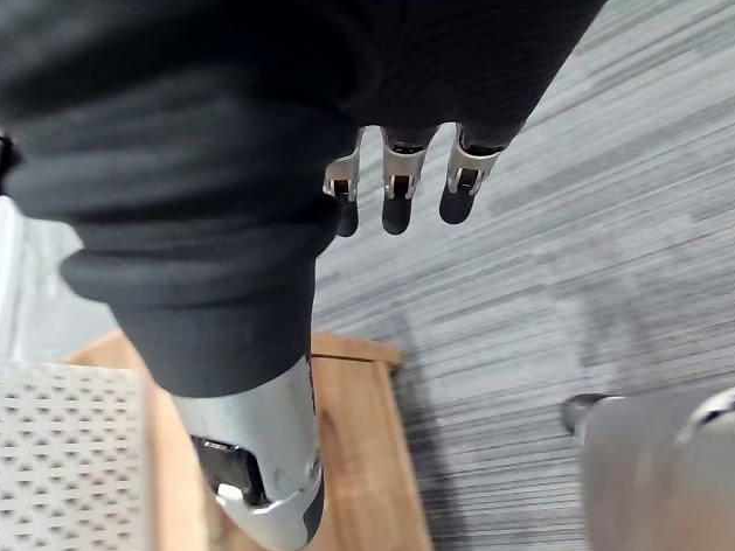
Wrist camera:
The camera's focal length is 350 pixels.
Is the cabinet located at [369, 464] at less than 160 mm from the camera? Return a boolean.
False

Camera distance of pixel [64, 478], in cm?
19.2 cm from the camera.

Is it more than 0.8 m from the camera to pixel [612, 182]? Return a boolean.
False

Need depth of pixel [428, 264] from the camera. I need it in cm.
The camera is 63.4 cm from pixel [428, 264].

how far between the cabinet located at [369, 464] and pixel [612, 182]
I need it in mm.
Close to 513 mm.

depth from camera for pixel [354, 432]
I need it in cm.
The camera is 38.8 cm from pixel [354, 432].

